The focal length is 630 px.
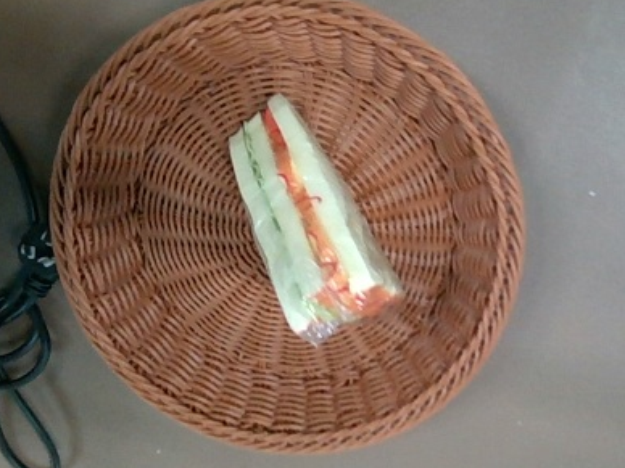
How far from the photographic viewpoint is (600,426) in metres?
0.444

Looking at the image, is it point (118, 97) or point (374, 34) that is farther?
point (118, 97)

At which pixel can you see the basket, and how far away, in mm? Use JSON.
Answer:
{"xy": [480, 198], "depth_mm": 374}

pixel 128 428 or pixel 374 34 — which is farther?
pixel 128 428

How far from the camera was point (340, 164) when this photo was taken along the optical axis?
0.405 metres

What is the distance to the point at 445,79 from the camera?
1.149 feet

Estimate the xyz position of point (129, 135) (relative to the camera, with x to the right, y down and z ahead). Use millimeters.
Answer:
(-114, -61, 412)

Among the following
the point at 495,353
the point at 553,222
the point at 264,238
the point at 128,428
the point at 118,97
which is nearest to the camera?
the point at 264,238

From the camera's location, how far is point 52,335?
19.29 inches

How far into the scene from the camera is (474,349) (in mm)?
380

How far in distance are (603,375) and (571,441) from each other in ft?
0.197

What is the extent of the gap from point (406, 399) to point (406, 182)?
14.3 centimetres

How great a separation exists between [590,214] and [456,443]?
0.200m

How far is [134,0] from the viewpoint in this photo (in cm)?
41.9

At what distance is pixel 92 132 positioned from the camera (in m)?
0.391

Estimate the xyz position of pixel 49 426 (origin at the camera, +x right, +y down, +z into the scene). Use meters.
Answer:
(-0.211, 0.156, 0.512)

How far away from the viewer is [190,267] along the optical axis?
443mm

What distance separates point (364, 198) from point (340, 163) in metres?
0.027
